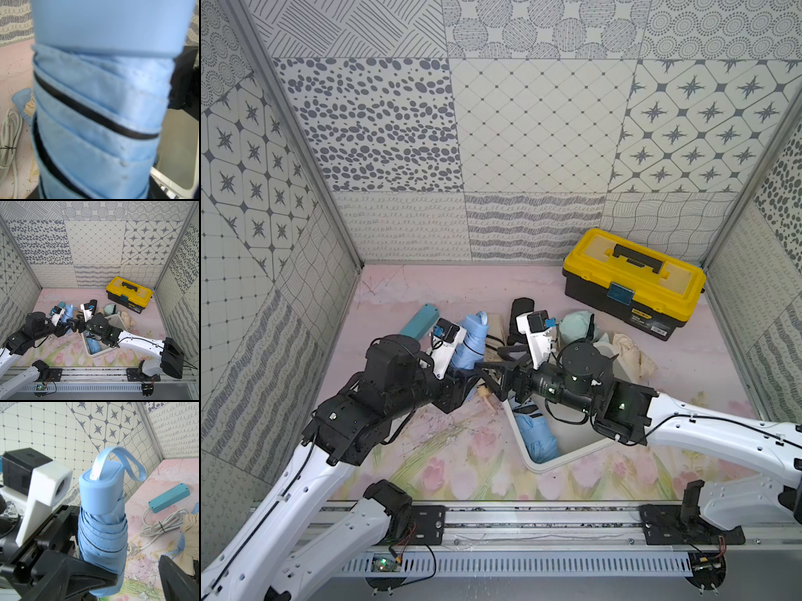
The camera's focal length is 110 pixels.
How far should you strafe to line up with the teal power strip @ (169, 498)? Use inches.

right 8.8 inches

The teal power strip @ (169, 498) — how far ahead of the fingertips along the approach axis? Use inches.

around 13.6 inches

